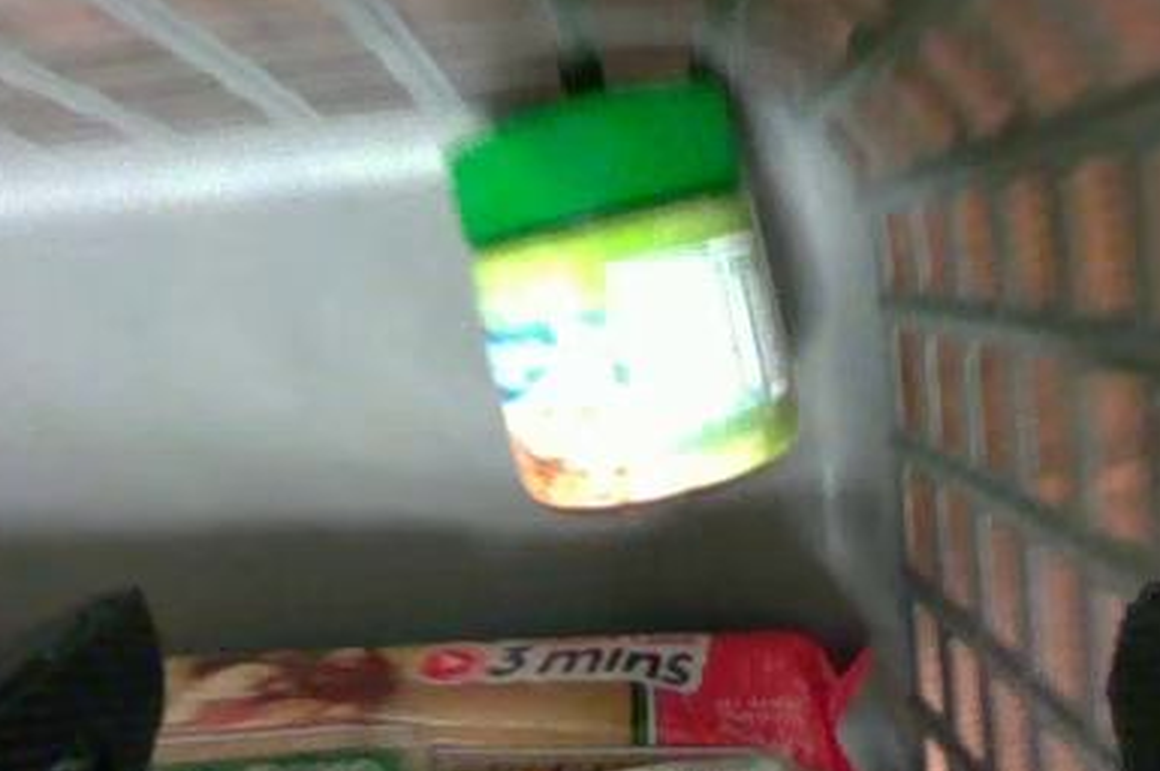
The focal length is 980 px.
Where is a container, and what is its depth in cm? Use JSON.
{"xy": [664, 365], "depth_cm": 21.1}
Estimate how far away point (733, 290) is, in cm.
21.8
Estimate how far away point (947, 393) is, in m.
0.22
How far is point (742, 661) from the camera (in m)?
0.25
